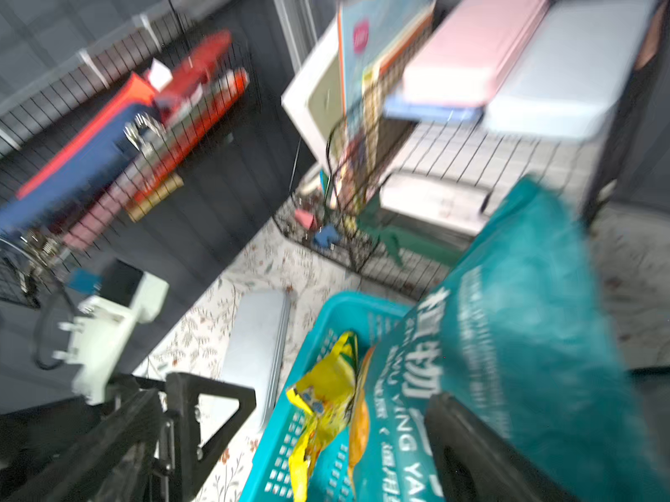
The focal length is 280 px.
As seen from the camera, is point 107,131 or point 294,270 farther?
point 294,270

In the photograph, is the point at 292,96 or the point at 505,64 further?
the point at 292,96

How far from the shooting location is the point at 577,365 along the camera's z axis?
0.139 m

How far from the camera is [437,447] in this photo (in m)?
0.099

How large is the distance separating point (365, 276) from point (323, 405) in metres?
0.230

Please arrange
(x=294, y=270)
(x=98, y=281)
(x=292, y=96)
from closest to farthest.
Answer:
(x=98, y=281)
(x=292, y=96)
(x=294, y=270)

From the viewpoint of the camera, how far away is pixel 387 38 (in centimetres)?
34.9

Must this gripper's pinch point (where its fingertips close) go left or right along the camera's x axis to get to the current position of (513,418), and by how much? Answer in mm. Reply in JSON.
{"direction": "right", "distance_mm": 94}

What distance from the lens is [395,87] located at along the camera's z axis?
38.3 cm

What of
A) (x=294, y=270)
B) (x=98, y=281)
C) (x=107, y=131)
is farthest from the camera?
(x=294, y=270)

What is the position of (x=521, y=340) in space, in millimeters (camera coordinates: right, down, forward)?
(90, 41, 152)

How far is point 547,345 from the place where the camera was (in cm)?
14.6

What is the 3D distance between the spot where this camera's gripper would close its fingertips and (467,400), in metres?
0.107

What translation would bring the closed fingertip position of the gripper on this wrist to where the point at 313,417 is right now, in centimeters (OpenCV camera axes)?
(-1.0, 9.7, 17.2)

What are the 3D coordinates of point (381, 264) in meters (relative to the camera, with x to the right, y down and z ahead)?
(0.074, 0.021, 0.487)

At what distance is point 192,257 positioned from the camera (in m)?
0.519

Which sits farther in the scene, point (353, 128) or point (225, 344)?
point (225, 344)

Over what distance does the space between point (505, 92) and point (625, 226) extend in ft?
0.977

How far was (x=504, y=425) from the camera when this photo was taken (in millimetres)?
146

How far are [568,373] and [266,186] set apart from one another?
552 mm

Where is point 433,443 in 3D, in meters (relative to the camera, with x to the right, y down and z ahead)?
(0.033, 0.062, 0.103)

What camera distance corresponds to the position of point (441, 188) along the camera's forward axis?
1.013ft

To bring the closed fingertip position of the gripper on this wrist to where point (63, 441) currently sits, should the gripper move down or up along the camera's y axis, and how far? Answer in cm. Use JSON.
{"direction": "down", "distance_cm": 4.8}

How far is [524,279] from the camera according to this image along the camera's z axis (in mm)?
158

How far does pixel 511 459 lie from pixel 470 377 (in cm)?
9.4

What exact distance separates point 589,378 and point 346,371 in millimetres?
209

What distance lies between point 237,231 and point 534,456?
21.38 inches
